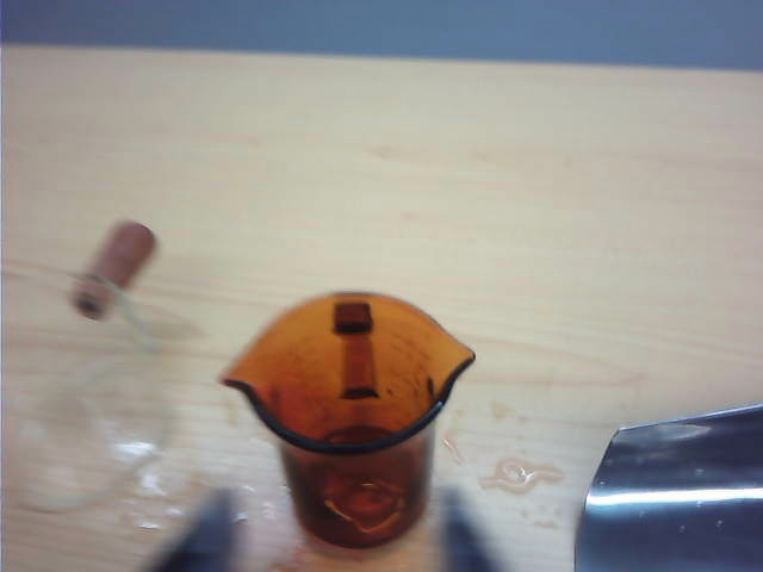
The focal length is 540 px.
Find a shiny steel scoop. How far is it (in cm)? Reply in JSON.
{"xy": [674, 503], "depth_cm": 16.3}
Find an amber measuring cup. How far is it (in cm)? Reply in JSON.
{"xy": [351, 375], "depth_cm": 18.7}
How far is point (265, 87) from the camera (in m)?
0.481
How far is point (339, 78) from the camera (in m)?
0.497
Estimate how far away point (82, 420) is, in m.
0.213
